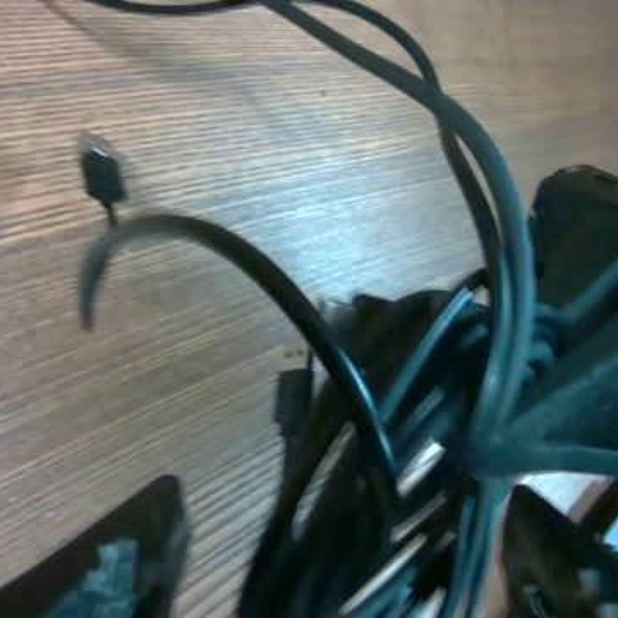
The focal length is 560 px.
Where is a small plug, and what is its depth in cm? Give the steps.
Pixel: (102, 170)
Edge pixels: (94, 136), (113, 225)
Span in the image = √((113 - 94)² + (225 - 136)²) = 91 px
Real span ≈ 3.7 cm
Distance from the camera = focal length · real span / span in the image = 560 · 3.7 / 91 = 22.8 cm
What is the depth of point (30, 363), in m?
0.210
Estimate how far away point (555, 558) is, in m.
0.073
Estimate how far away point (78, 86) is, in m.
0.222
